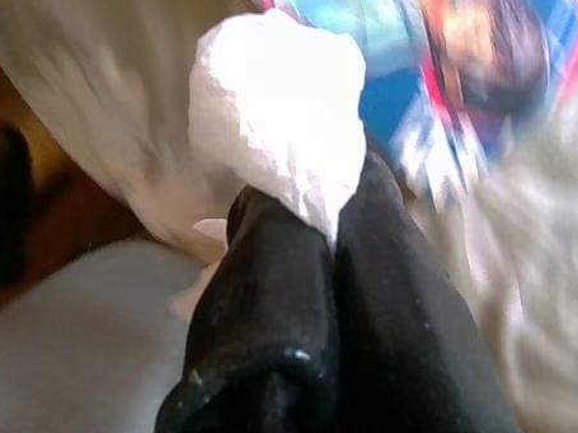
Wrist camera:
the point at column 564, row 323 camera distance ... 0.211 m
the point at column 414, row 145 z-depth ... 0.184 m
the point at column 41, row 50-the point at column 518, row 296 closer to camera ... the point at column 518, row 296
